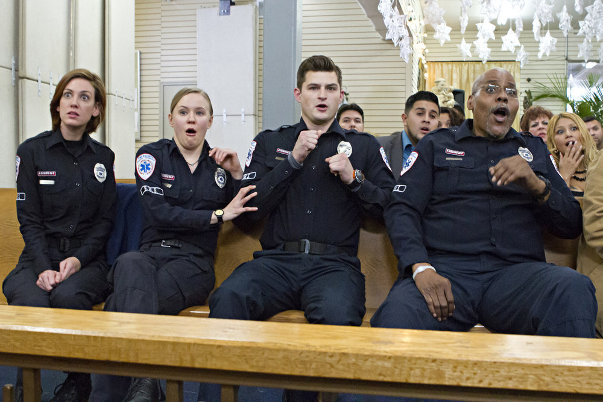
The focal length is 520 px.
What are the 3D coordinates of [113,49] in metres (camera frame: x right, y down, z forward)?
(-2.31, -1.86, 6.38)

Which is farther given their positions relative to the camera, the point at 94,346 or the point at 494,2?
the point at 494,2

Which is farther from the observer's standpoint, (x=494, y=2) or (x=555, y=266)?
(x=494, y=2)

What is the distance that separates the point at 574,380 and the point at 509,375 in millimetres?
113

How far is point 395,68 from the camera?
10.3m

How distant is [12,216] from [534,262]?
8.56 feet

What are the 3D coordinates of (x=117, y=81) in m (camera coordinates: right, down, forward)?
(-2.31, -1.51, 6.54)

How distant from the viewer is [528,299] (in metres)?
1.89

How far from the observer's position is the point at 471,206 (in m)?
2.23

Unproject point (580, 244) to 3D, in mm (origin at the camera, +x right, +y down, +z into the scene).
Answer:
(1222, 190, 2275)

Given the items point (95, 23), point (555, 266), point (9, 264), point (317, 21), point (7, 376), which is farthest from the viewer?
point (317, 21)

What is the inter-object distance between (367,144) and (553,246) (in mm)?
1006

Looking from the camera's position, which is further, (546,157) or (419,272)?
(546,157)

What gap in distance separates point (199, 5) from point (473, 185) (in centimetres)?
1033

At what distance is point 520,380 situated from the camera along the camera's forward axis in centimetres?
92

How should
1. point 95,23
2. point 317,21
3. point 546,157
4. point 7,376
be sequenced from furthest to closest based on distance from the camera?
point 317,21 → point 95,23 → point 546,157 → point 7,376

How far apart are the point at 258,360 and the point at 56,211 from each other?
190 centimetres

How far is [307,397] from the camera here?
174 cm

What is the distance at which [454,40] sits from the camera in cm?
1400

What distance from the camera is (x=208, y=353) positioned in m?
1.00

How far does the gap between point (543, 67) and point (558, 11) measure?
1.37 m

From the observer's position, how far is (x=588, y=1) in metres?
11.7

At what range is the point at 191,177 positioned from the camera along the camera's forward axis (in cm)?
258
